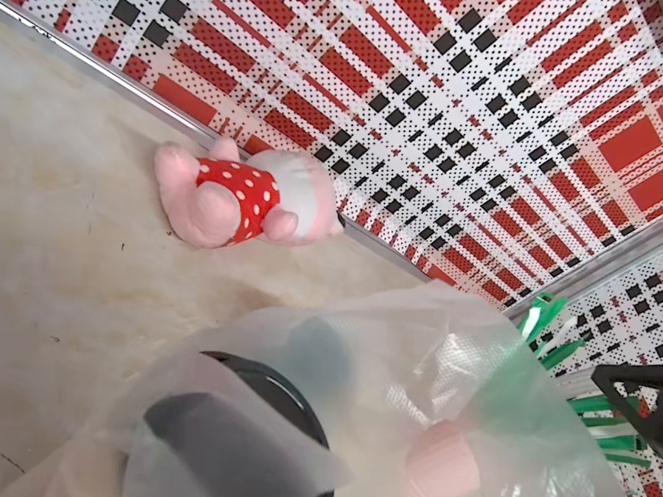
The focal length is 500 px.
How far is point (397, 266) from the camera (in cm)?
74.7
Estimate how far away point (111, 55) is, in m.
0.511
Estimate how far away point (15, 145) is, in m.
0.362
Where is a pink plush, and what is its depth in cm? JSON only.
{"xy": [232, 199], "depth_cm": 40.1}
